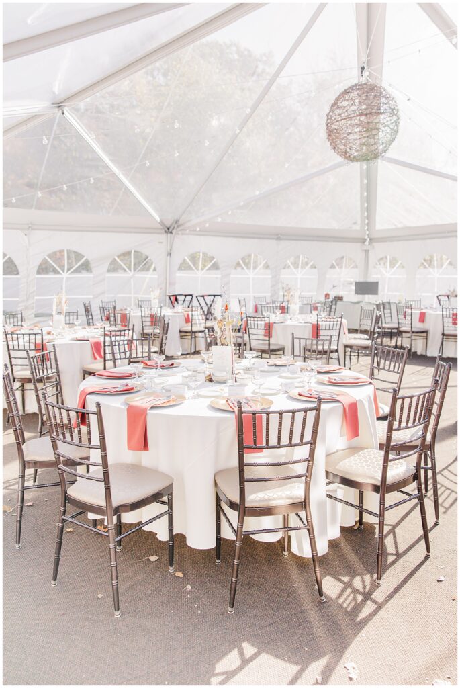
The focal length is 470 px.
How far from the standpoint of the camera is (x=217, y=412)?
2.74m

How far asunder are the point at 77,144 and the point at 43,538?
826cm

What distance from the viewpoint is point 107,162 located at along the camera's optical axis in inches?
395

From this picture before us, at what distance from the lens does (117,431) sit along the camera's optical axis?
295cm

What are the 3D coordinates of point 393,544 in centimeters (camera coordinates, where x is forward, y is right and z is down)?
(305, 105, 129)

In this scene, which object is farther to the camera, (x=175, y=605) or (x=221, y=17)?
(x=221, y=17)

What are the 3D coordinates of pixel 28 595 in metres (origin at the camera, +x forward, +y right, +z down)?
(2.54, -1.08, 1.35)

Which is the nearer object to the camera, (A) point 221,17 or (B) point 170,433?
(B) point 170,433

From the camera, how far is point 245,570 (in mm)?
2771

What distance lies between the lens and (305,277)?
16.4 metres

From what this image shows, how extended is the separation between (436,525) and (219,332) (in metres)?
2.05

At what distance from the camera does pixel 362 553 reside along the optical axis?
2943 mm

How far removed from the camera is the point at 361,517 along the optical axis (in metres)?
3.24

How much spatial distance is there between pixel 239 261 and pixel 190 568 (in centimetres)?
1312

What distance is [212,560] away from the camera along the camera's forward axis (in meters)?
2.87

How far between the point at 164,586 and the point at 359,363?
23.0ft

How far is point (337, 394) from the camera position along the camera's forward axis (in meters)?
3.08

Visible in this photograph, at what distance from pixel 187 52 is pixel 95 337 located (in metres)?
4.83

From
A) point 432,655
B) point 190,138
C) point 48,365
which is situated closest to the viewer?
point 432,655

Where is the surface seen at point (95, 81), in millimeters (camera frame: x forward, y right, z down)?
(6324, -1794, -3502)

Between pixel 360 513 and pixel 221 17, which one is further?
pixel 221 17

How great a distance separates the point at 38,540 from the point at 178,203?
10.6 meters

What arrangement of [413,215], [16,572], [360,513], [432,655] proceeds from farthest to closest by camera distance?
[413,215] > [360,513] > [16,572] > [432,655]
